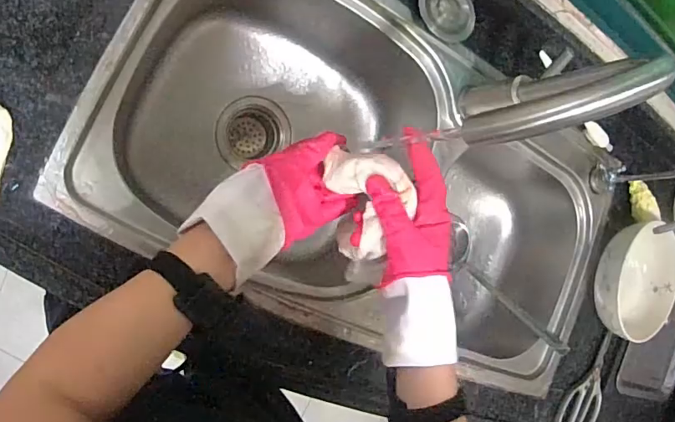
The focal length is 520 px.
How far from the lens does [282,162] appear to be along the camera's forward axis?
0.438 m

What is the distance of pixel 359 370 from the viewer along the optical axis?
1.855 ft

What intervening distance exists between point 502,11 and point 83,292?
0.596 m

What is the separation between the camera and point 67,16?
43.2cm

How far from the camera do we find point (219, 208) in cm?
39.0

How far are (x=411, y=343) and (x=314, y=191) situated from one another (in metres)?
0.169

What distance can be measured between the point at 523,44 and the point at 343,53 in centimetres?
25.2

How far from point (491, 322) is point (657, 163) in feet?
1.320

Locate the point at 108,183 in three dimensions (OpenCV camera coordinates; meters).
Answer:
(-0.227, -0.021, 0.475)

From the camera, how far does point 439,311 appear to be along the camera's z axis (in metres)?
0.434

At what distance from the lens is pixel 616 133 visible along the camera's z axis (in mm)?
743

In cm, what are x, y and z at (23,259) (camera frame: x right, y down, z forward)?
(-29.9, 5.9, 42.9)

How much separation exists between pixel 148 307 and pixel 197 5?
42.3 centimetres

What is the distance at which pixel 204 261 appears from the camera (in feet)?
1.244

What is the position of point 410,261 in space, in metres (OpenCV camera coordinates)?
(0.062, 0.044, 0.437)

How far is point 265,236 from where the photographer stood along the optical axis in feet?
1.342

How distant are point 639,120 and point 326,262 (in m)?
0.547

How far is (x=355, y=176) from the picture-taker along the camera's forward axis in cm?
47.0
